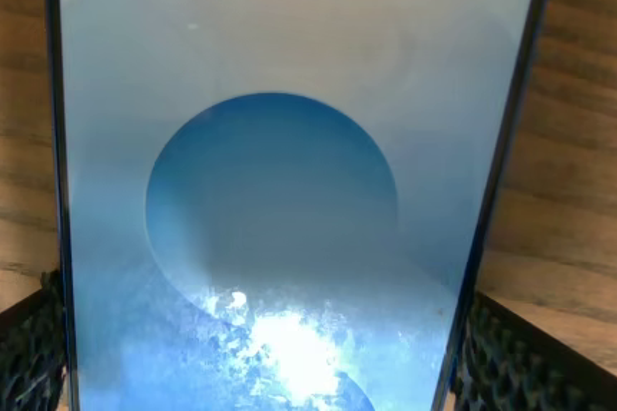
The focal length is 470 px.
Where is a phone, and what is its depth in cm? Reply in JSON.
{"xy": [291, 37], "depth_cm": 6.8}
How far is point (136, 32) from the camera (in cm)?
6.7
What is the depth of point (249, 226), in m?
0.077
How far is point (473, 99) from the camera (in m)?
0.070
